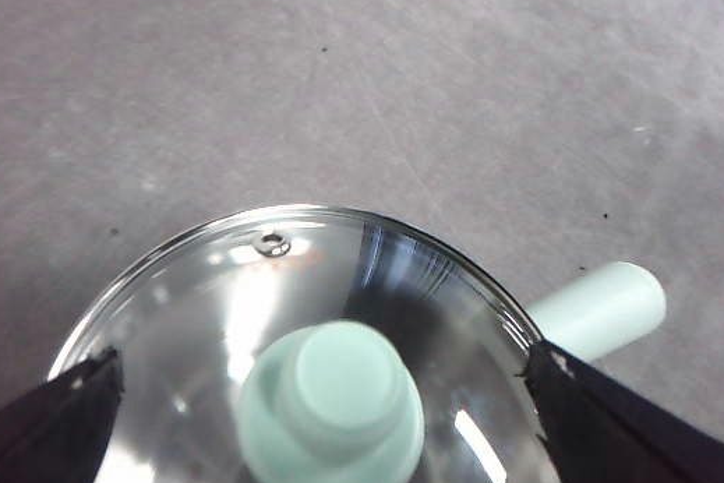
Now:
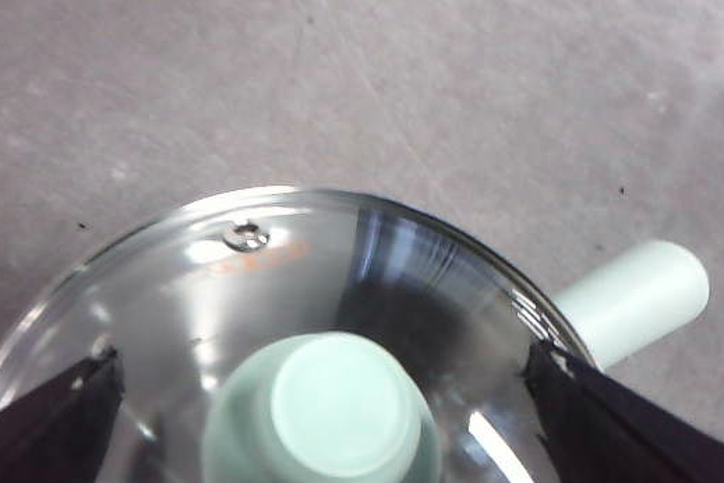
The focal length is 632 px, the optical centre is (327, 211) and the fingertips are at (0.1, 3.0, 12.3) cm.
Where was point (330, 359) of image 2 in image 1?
[341, 340]
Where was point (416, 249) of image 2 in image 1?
[414, 262]
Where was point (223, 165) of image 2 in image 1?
[242, 181]
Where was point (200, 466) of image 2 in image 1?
[233, 429]
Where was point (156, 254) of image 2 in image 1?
[198, 257]
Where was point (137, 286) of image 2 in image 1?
[181, 284]
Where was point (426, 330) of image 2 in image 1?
[419, 331]
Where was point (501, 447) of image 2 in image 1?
[469, 423]
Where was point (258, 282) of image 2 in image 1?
[280, 283]
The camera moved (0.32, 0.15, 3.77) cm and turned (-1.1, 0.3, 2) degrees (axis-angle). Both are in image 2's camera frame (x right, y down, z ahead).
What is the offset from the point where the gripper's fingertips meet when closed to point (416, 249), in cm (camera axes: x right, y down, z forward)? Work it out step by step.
Same point in image 1: (414, 262)
Lens distortion: small
Corrected for the turn = (414, 262) rotated by (1.1, -0.3, -2) degrees = (412, 247)
Disparity in x = 412 - 416 = -4 px, too small to triangulate
Depth by eye ≈ 18.5 cm
Right of the camera = (x - centre x) * depth / focal length = (416 - 327) * 18.5 / 632 = 2.6 cm
Down from the camera = (y - centre y) * depth / focal length = (249 - 211) * 18.5 / 632 = 1.1 cm
Offset = (right, down, depth) - fingertips = (2.6, 1.1, 18.5) - (0.1, 3.0, 12.3) = (2.5, -1.9, 6.2) cm
Between the fingers? no
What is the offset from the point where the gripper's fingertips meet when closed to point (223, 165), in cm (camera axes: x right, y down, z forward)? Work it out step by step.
Same point in image 1: (242, 181)
Lens distortion: small
Corrected for the turn = (242, 181) rotated by (1.1, -0.3, -2) degrees = (237, 172)
Disparity in x = 237 - 223 = 14 px
Pixels from centre = 237 - 327 = -90 px
Depth = (focal length * move right - pixels from centre * move ahead) / disparity = (632 * 0.32 - (-90) * 3.77) / 14 = (202.24 - (-339.3)) / 14 = 541.54 / 14 = 38.7 cm
Right of the camera = (x - centre x) * depth / focal length = (223 - 327) * 38.7 / 632 = -6.4 cm
Down from the camera = (y - centre y) * depth / focal length = (165 - 211) * 38.7 / 632 = -2.8 cm
Offset = (right, down, depth) - fingertips = (-6.4, -2.8, 38.7) - (0.1, 3.0, 12.3) = (-6.5, -5.8, 26.4) cm
Between the fingers? no
